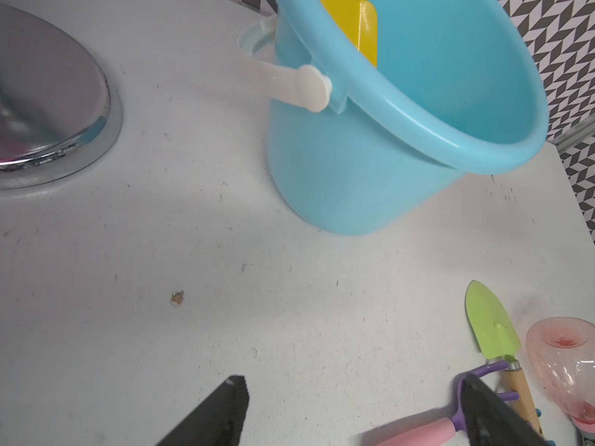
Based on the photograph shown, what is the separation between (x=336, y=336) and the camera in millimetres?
240

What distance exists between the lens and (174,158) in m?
0.258

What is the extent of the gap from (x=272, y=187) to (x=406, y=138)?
183 mm

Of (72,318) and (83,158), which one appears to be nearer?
(72,318)

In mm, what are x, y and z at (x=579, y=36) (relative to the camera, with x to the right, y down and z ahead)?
(495, -312, 384)

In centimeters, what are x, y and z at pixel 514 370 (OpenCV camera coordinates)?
(27.0, 17.2, 27.0)

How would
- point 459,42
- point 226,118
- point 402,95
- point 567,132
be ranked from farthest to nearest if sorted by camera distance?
point 567,132
point 226,118
point 459,42
point 402,95

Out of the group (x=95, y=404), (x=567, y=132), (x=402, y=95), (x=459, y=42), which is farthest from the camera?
(x=567, y=132)

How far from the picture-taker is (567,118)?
53.2cm

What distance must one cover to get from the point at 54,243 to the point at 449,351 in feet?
1.258

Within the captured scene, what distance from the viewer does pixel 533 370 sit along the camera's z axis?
0.968 feet

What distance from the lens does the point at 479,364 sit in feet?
0.905

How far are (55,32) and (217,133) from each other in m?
0.135

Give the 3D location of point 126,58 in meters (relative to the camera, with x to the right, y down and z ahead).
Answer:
(-0.168, -0.154, 0.284)

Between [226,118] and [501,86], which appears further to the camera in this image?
[226,118]

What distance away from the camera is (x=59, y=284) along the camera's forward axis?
0.202 metres

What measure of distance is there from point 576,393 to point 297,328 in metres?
0.358

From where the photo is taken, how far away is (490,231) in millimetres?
370

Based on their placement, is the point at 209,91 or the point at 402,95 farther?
the point at 209,91

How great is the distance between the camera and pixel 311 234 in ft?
0.885

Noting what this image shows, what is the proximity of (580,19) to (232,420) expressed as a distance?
0.685 metres

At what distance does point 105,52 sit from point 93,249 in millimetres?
189

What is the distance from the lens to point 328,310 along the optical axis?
247mm
